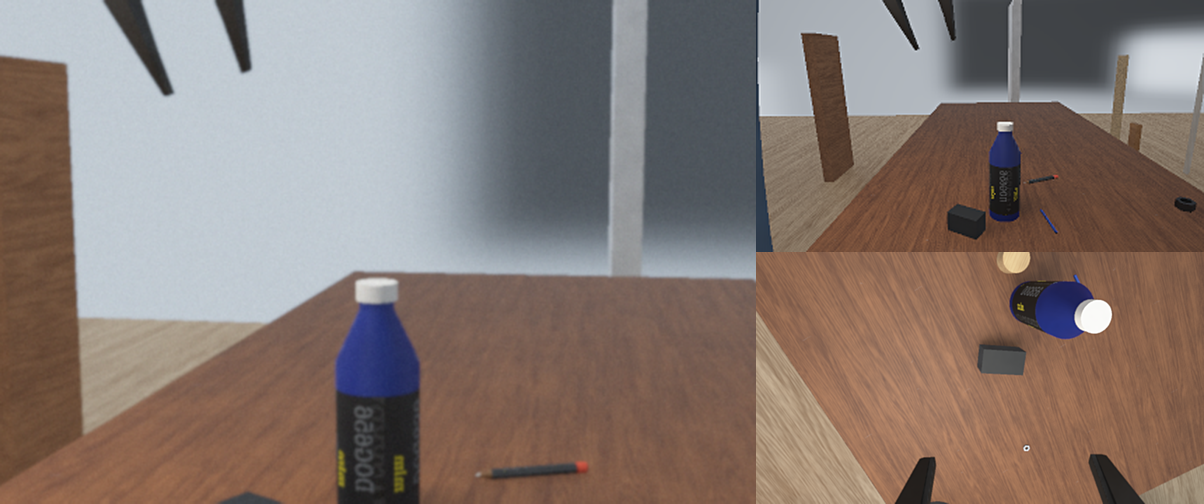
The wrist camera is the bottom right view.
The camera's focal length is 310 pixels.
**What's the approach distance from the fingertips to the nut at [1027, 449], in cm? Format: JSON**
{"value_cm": 28.1}

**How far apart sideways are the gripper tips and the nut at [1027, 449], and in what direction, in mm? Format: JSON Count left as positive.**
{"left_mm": -64}

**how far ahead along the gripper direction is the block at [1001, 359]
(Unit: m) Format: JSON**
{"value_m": 0.287}

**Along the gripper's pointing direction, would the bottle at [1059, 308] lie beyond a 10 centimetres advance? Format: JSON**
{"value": true}

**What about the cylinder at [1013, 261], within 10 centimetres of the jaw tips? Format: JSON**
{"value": false}

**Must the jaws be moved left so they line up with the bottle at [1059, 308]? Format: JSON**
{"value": false}

